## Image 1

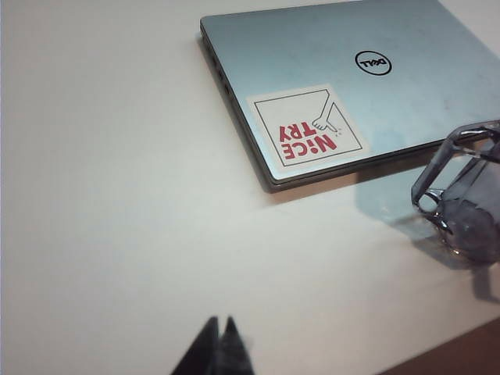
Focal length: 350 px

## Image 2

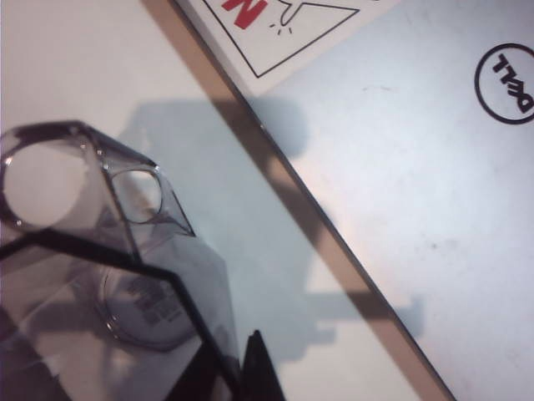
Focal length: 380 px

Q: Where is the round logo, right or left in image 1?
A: right
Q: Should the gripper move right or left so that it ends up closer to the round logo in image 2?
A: right
